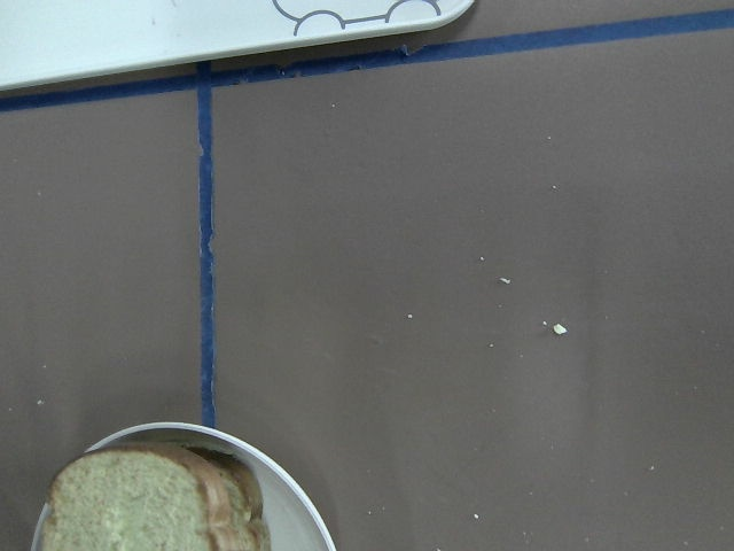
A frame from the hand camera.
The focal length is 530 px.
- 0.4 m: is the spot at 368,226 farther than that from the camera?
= no
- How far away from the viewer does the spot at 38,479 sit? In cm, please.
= 35.6
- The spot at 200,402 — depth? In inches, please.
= 13.1
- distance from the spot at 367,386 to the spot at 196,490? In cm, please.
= 10.7
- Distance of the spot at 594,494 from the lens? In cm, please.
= 28.7
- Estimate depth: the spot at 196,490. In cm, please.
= 25.6
